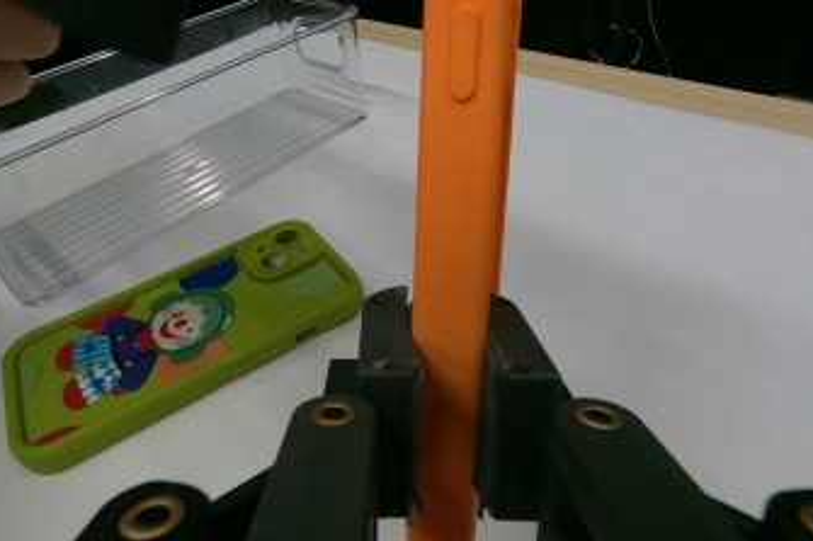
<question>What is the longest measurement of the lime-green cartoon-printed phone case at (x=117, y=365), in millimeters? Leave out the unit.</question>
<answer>151</answer>
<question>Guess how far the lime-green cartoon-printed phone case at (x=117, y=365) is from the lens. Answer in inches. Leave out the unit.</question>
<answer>8.7</answer>
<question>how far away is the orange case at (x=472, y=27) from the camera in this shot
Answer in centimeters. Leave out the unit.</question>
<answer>6.8</answer>
